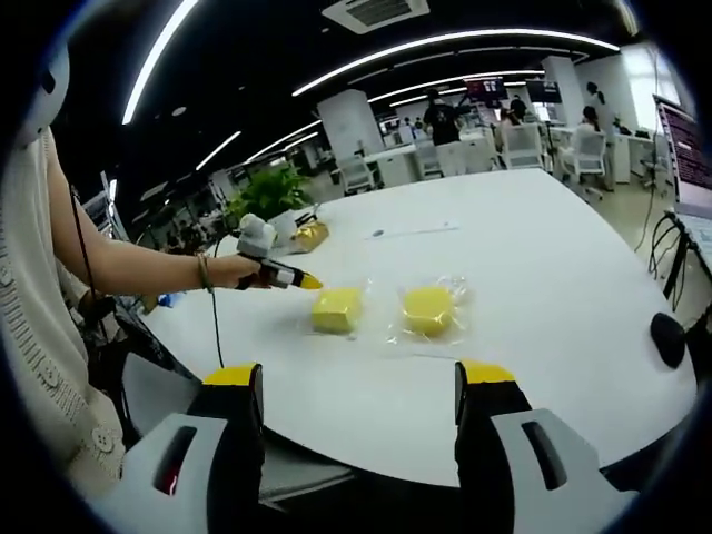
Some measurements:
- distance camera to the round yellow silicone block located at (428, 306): 33.0 cm.
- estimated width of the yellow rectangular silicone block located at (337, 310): 8.9 cm.
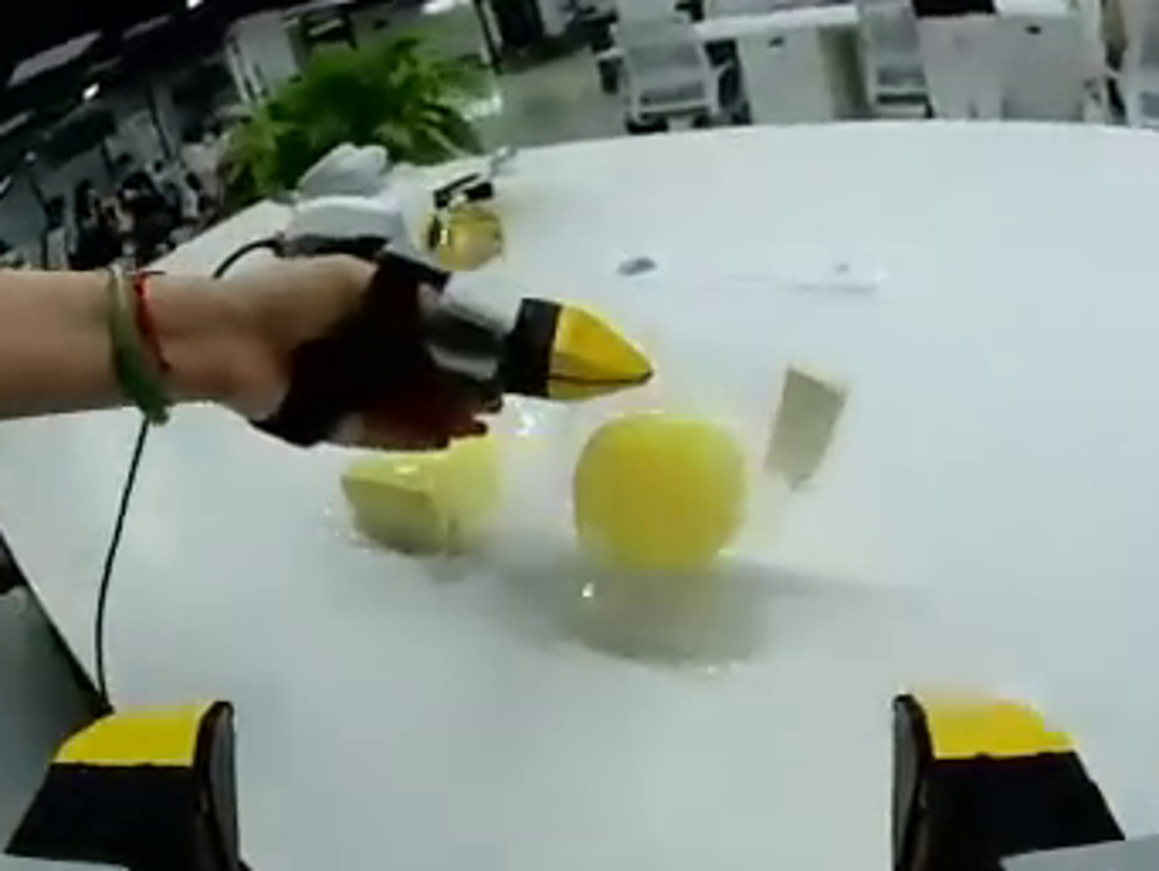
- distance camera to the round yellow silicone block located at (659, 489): 31.6 cm.
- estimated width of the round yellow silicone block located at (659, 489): 7.8 cm.
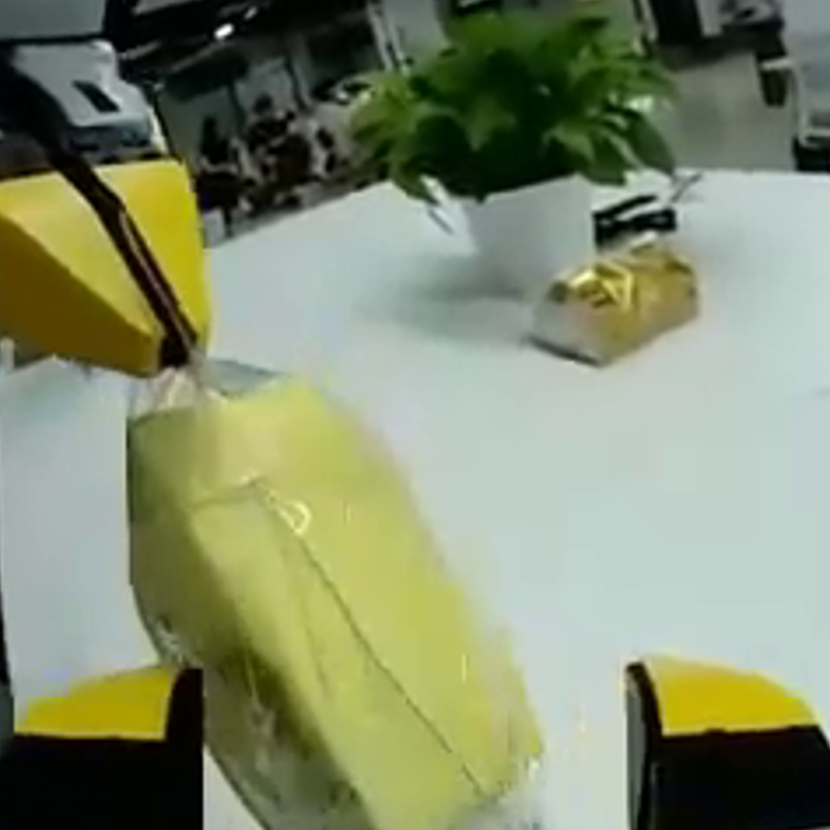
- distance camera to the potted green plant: 73.3 cm.
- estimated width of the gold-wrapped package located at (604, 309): 8.3 cm.
